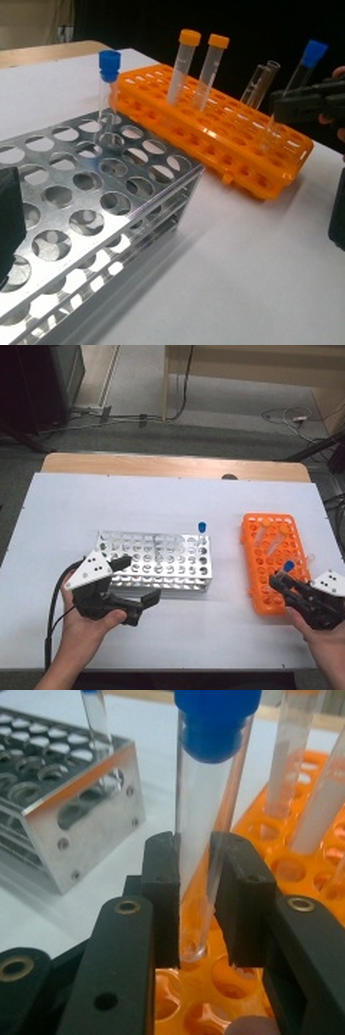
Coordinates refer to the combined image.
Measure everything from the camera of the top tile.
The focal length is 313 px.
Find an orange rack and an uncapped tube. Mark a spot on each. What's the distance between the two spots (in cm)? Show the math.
Orange rack: at (213, 129), depth ≈ 34.4 cm
Uncapped tube: at (259, 79), depth ≈ 35.0 cm
Difference across the image ≈ 7.8 cm
Depth difference = 35.0 - 34.4 = 0.6 cm
Straight-line distance = sqrt(difference across the image^2 + depth difference^2) = sqrt(7.8^2 + 0.6^2) = 7.8 cm
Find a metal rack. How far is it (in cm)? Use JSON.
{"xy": [76, 178], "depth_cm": 19.5}
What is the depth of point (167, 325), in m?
0.211
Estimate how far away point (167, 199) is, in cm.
22.8
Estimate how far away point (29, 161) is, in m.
0.194
